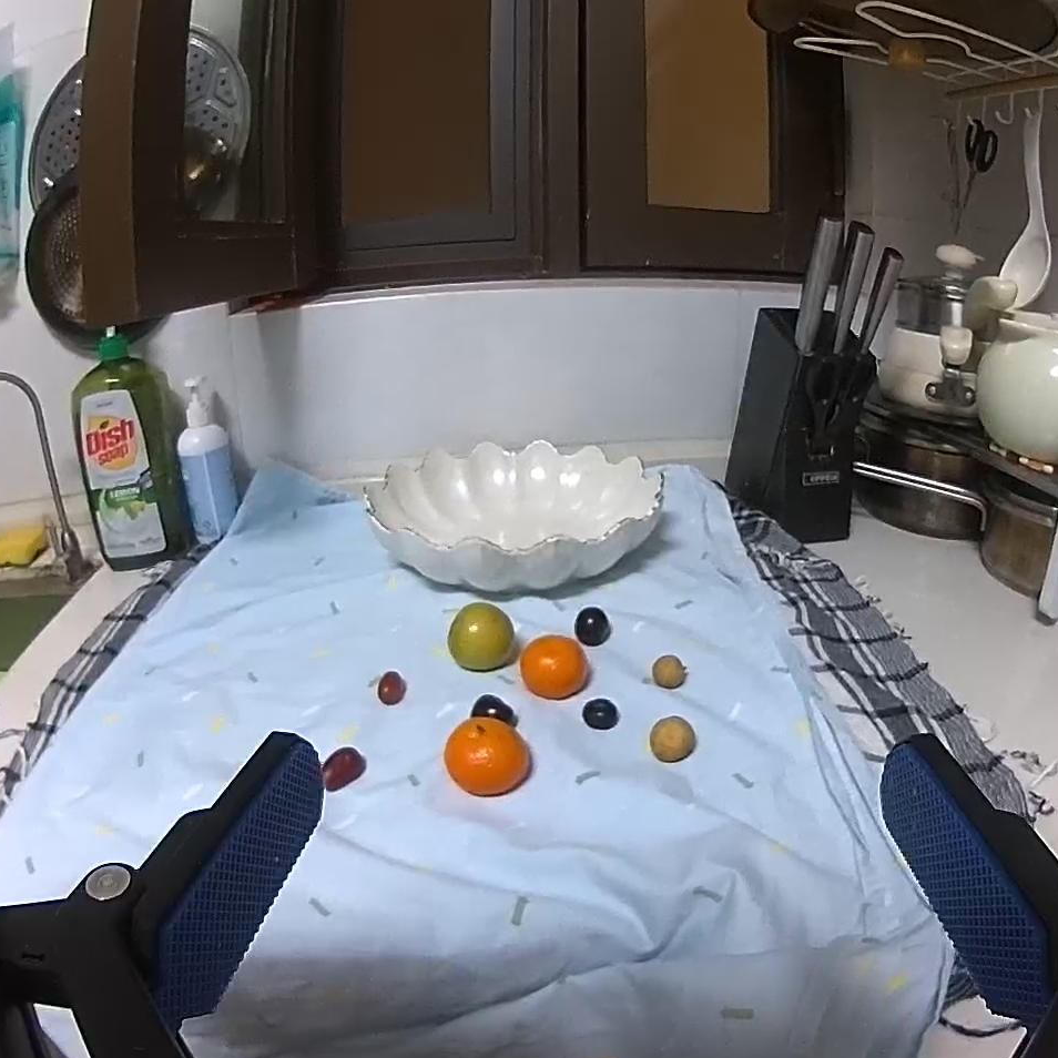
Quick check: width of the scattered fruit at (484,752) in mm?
47 mm
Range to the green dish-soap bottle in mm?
565 mm
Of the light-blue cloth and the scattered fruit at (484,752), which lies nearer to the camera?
the light-blue cloth
